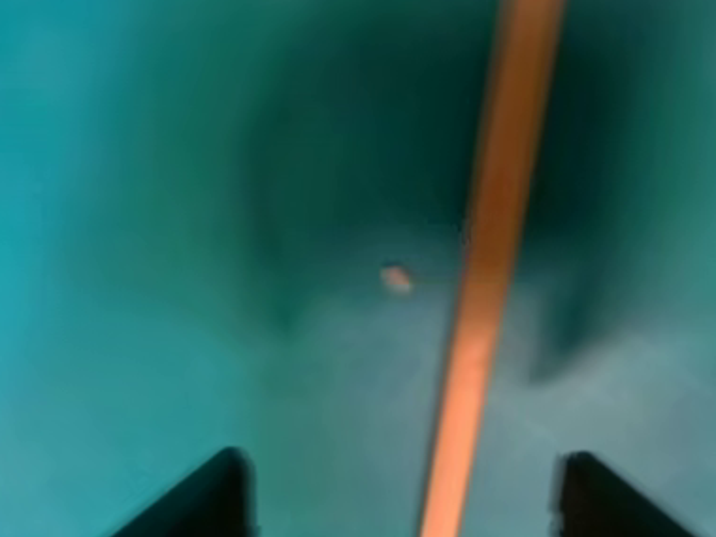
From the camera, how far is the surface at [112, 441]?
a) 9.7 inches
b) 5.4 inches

b) 5.4 inches

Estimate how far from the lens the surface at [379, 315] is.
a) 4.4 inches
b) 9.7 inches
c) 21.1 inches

a) 4.4 inches

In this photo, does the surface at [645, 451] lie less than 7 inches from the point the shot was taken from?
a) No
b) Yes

b) Yes

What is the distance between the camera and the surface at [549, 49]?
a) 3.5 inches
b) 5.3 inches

a) 3.5 inches

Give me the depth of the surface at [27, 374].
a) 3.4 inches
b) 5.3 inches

b) 5.3 inches

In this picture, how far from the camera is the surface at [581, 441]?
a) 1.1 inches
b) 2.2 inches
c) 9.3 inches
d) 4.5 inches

d) 4.5 inches

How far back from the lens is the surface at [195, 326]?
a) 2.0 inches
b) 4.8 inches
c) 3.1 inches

b) 4.8 inches

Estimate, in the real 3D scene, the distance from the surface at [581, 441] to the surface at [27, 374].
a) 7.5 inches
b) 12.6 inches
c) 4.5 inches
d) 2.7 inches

c) 4.5 inches

